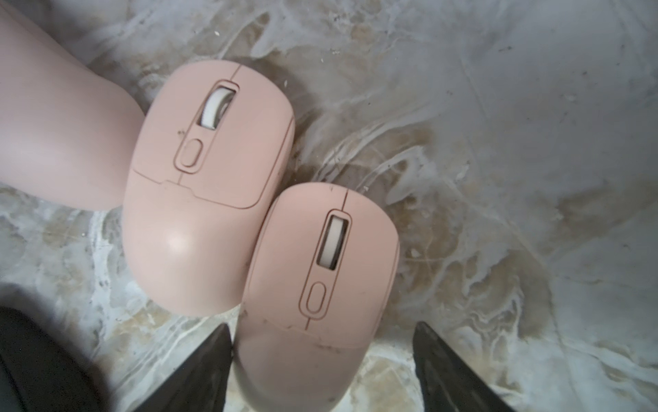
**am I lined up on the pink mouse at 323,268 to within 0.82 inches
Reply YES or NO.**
NO

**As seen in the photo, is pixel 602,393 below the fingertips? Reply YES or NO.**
YES

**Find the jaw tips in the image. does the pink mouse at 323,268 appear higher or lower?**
higher

